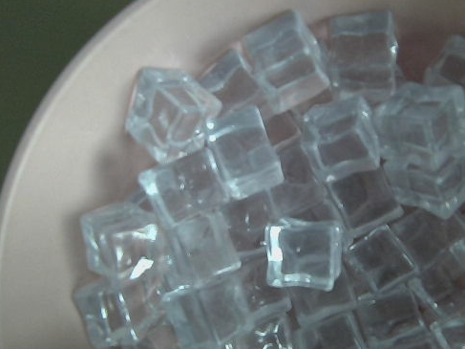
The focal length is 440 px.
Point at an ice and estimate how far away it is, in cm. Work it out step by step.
Position in the image: (172, 108)
Edge pixels: (150, 153), (187, 74)
Size in the image = √((187 − 150)² + (153 − 74)²) = 87 px
Actual size ≈ 2.9 cm
Distance from the camera = focal length × actual size ÷ size in the image = 440 × 2.9 ÷ 87 = 14.7 cm
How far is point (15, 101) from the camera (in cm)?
22.5
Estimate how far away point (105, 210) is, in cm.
15.1
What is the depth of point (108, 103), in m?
0.139
